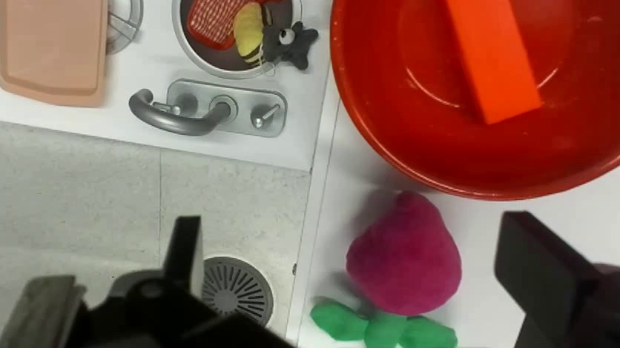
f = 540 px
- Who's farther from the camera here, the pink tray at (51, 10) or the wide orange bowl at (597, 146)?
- The pink tray.
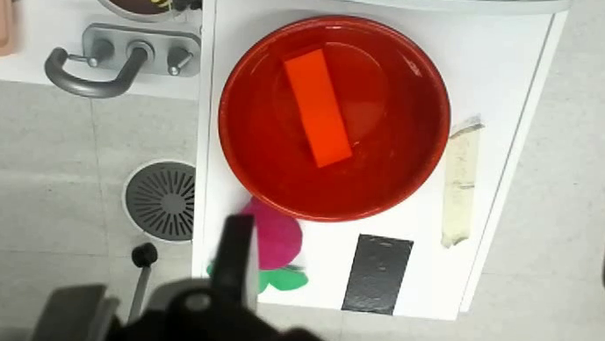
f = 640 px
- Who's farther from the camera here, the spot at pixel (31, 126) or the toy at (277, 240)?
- The spot at pixel (31, 126).
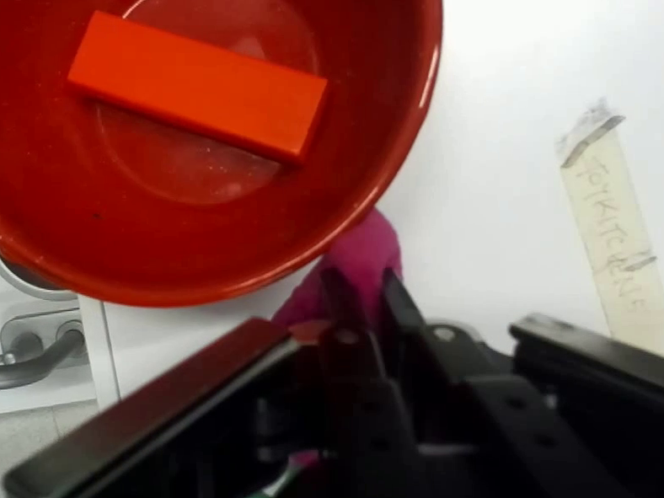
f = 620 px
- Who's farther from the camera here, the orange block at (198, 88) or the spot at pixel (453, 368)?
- The orange block at (198, 88).
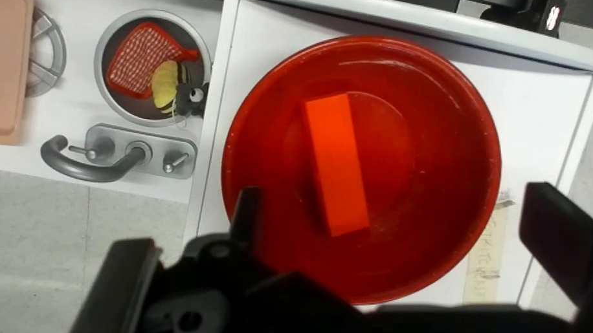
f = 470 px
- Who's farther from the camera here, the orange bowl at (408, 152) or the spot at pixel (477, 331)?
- The orange bowl at (408, 152).
